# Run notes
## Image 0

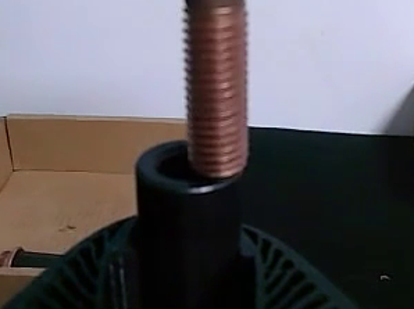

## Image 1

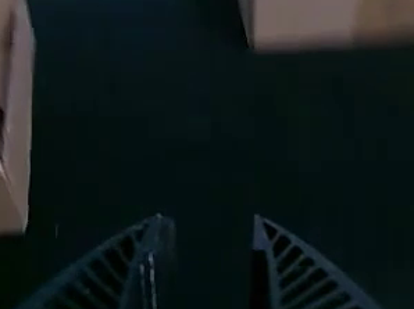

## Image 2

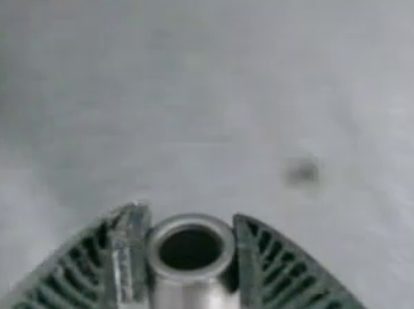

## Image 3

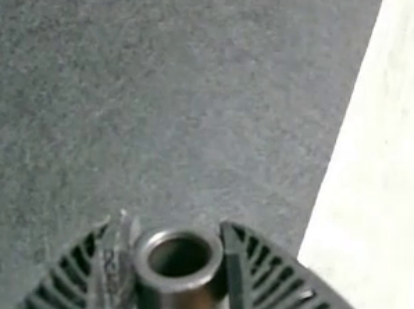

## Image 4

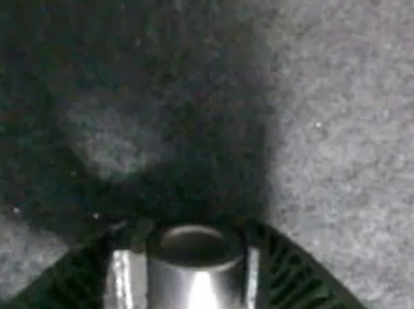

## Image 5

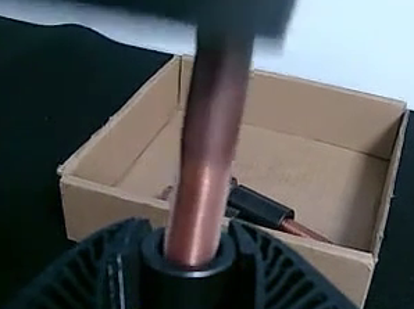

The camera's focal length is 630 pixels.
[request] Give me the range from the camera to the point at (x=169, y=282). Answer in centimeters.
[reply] 11.4 centimeters.
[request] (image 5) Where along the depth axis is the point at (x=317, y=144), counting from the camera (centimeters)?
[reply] 40.3 centimeters.
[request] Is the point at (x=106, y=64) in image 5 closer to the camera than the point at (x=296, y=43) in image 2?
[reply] No.
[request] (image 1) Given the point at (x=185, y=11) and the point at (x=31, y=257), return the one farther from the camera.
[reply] The point at (x=185, y=11).
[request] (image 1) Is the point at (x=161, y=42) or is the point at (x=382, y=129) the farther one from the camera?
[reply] The point at (x=161, y=42).
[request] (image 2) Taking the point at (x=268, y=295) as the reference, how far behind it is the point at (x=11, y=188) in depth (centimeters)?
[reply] 14.8 centimeters.
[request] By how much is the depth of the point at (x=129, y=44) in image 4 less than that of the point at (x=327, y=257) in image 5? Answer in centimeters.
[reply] 14.2 centimeters.
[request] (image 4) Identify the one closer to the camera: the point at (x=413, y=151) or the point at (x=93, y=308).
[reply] The point at (x=93, y=308).
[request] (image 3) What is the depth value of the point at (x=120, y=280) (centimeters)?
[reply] 11.6 centimeters.
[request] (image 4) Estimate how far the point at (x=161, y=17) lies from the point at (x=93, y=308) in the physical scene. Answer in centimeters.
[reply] 6.1 centimeters.
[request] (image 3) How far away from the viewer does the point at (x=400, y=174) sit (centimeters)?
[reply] 116.0 centimeters.
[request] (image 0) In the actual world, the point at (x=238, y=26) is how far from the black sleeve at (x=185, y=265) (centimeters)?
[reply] 4.4 centimeters.
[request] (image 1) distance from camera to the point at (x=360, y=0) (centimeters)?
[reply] 34.2 centimeters.
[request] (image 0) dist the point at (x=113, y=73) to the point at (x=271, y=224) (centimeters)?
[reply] 16.8 centimeters.
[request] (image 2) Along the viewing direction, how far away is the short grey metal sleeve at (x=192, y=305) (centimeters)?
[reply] 12.2 centimeters.
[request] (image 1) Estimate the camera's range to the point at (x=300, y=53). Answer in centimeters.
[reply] 35.5 centimeters.
